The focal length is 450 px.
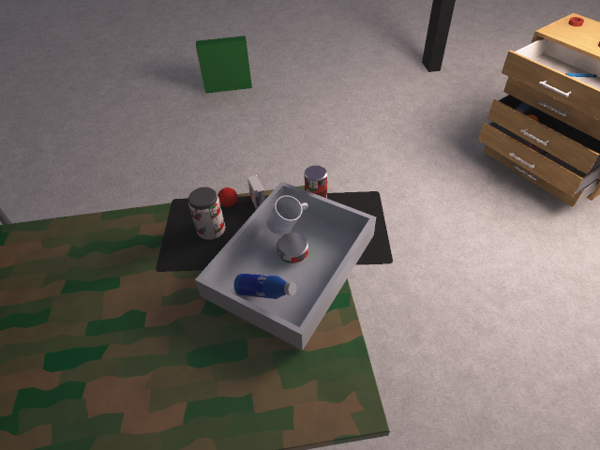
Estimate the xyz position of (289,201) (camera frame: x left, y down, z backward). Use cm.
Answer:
(2.9, -6.4, -120.4)

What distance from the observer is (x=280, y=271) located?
1.192 meters

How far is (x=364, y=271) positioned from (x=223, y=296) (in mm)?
995

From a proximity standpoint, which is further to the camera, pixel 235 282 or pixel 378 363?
pixel 378 363

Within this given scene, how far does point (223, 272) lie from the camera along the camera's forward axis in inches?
46.53

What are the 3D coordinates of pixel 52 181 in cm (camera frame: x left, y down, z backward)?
(133.0, -23.4, -241.4)

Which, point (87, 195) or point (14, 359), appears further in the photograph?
point (87, 195)

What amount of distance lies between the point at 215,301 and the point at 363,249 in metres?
0.413

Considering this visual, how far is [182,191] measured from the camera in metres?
2.327

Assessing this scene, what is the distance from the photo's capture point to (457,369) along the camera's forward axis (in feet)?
5.409

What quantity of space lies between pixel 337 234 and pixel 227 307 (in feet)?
1.218

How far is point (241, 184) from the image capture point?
2.351 m

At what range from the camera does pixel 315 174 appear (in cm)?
126.5

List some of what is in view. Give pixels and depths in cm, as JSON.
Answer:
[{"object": "can", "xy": [292, 247], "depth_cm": 120.0}, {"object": "mug", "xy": [287, 211], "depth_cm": 124.8}, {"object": "box", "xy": [256, 191], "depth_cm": 128.2}, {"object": "jar", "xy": [206, 213], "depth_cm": 119.3}]

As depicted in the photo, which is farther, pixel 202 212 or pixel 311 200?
pixel 311 200

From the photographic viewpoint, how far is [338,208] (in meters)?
1.250

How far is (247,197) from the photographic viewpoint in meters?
1.388

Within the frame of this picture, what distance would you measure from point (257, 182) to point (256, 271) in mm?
272
